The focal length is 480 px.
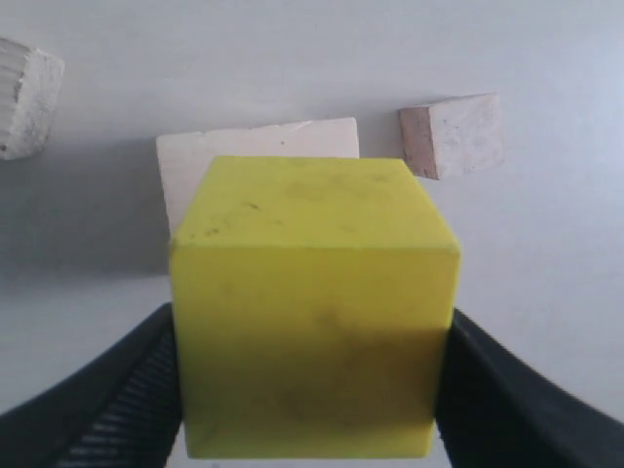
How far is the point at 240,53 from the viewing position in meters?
0.26

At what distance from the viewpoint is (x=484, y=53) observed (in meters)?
0.29

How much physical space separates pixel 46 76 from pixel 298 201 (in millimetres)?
167

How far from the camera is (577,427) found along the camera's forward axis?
0.229 ft

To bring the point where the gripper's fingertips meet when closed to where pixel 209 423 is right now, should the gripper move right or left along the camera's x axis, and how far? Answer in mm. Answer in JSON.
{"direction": "left", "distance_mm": 25}

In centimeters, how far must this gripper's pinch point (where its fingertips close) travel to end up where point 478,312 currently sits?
22.5

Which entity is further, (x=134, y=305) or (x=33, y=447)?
(x=134, y=305)

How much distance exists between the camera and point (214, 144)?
0.604 feet

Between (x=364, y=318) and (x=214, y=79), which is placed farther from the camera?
(x=214, y=79)

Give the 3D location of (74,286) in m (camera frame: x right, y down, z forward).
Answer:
(-0.126, 0.040, 0.259)

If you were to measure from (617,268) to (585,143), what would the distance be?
91 mm

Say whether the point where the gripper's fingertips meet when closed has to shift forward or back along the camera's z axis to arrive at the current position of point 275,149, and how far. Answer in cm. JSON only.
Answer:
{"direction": "forward", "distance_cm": 7.0}

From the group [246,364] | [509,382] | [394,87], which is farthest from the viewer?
[394,87]

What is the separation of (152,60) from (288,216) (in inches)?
7.12

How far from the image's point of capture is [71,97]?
0.801ft

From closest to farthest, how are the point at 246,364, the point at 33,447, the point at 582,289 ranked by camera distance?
the point at 33,447
the point at 246,364
the point at 582,289

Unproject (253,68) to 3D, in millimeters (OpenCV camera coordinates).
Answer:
(-30, -78, 261)

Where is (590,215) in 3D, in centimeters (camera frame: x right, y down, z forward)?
(18.4, 0.3, 31.9)

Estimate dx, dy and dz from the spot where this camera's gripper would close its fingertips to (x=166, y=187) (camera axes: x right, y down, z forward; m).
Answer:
(-0.056, -0.041, 0.062)

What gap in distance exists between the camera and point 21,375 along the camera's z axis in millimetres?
261

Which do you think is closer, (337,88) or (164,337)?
(164,337)

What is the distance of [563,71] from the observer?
299mm

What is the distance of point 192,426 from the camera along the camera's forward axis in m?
0.11

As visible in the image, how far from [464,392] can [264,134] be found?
124 mm

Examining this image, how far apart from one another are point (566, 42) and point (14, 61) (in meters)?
0.30

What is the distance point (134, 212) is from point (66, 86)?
0.07m

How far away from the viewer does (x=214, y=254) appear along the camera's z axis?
9.4 cm
